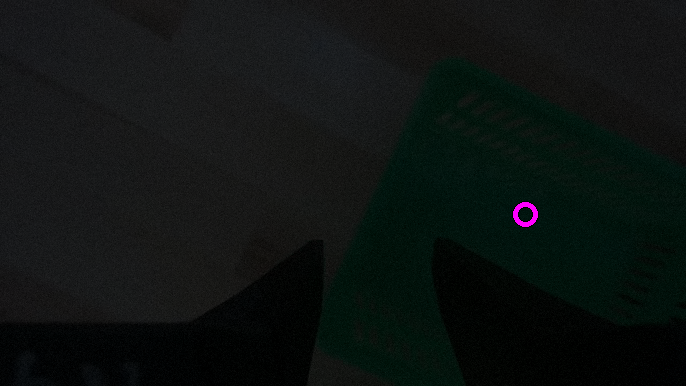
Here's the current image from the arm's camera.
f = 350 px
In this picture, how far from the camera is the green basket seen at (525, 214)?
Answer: 18.5 centimeters
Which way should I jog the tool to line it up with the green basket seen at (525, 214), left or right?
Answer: Right
